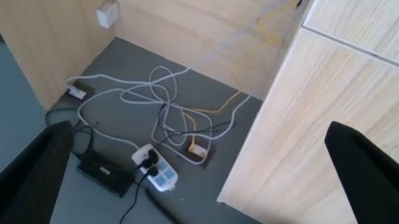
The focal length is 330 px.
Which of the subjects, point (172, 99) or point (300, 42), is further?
point (172, 99)

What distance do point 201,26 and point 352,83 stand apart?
69.9cm

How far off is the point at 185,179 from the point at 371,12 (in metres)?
0.766

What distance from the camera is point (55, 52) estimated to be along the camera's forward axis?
1052 millimetres

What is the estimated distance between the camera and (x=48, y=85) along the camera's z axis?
1082 mm

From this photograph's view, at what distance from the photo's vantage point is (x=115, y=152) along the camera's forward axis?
1066 mm

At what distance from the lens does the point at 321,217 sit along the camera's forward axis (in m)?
0.776

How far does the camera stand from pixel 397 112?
470mm

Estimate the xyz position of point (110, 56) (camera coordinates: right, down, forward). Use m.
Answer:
(-0.338, -0.206, 1.263)

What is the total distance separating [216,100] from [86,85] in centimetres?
47.1

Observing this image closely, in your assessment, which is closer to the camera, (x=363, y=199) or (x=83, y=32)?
(x=363, y=199)

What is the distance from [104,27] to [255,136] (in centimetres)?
81.4

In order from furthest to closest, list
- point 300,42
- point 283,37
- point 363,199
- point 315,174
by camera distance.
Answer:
1. point 283,37
2. point 315,174
3. point 300,42
4. point 363,199

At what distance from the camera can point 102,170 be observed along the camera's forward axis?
999 millimetres

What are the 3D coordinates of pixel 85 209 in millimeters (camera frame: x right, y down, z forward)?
(-343, 294, 959)

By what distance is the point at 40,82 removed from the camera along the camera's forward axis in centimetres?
104.0

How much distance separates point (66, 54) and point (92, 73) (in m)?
0.136

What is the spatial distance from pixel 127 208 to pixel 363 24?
0.803m

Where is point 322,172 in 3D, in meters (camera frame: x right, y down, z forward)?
(0.238, 0.119, 0.647)

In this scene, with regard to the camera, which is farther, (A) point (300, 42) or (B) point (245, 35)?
(B) point (245, 35)

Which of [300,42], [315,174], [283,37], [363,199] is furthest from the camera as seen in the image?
[283,37]

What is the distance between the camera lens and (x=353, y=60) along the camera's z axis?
444mm

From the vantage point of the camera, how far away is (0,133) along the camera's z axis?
3.483ft
